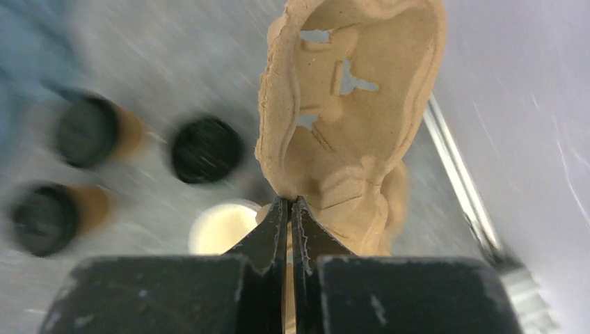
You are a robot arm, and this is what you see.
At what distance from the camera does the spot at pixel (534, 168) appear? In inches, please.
12.0 in
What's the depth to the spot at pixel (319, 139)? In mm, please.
164 mm
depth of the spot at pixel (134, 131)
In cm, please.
38.2 cm
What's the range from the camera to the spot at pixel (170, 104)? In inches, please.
16.9 in
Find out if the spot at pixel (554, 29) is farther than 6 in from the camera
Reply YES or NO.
YES
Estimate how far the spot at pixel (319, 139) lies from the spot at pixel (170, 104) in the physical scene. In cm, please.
33.5 cm
